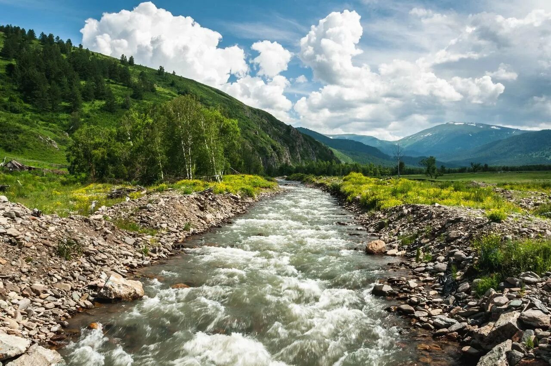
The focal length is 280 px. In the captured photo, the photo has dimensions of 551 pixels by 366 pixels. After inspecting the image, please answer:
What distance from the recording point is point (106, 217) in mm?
17328

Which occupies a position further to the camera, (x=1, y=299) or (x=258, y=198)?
(x=258, y=198)

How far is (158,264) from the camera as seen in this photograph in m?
15.0

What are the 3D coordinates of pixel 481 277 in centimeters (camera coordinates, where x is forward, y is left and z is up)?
(1079, -792, -365)

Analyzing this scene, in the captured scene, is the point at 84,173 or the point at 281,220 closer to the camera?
the point at 281,220

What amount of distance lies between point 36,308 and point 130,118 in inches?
2066

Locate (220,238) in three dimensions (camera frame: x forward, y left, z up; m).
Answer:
(20.22, 3.96, -4.02)

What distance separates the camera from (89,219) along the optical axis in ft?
51.2

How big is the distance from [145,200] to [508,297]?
76.2ft

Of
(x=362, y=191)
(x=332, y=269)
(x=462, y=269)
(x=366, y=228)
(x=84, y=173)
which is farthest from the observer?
(x=84, y=173)

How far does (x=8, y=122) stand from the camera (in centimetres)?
7925

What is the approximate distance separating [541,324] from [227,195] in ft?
102

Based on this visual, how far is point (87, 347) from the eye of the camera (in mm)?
8305

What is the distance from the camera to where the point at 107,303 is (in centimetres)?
1072

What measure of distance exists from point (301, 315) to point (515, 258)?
840 cm

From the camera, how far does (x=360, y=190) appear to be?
43.8 metres

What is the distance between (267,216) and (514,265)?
20.8m

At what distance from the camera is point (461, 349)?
26.3 feet

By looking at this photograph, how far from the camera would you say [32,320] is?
28.8ft

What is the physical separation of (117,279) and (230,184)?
117 ft

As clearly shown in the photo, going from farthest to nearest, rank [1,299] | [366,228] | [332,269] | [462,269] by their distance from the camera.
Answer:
1. [366,228]
2. [332,269]
3. [462,269]
4. [1,299]

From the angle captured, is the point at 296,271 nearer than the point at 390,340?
No

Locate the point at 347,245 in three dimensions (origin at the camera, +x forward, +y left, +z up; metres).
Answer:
(18.86, -4.85, -4.18)
